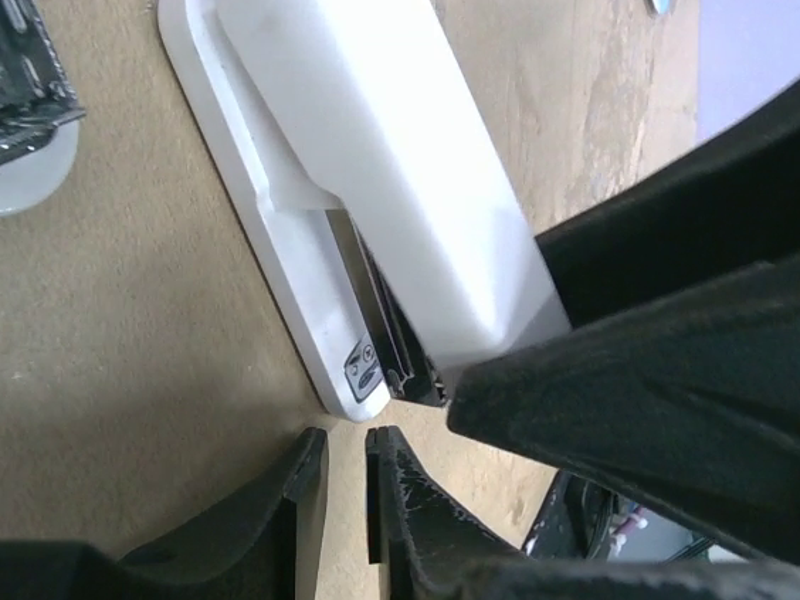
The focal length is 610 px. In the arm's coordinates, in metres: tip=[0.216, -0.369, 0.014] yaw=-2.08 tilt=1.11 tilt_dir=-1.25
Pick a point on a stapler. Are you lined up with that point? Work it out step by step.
Stapler: pixel (318, 73)
Where the gripper would land if lowered straight down: (351, 440)
Gap right in the picture ≈ -0.042 m
Gap up in the picture ≈ 0.071 m
Picture right, in the arm's axes = (cos(yaw), sin(yaw)) = (cos(-2.08), sin(-2.08)) = (-0.487, -0.873)
Picture up, in the arm's axes = (-sin(yaw), cos(yaw)) = (0.873, -0.487)
Move = gap right * picture right + gap up * picture up = -0.042 * (-0.487, -0.873) + 0.071 * (0.873, -0.487) = (0.082, 0.002) m
New position = tip + move = (0.216, -0.369) + (0.082, 0.002) = (0.298, -0.367) m
Distance to move = sqrt(0.082^2 + 0.002^2) = 0.082 m
Lined up (within 0.02 m)? 0.082 >= 0.02, so no
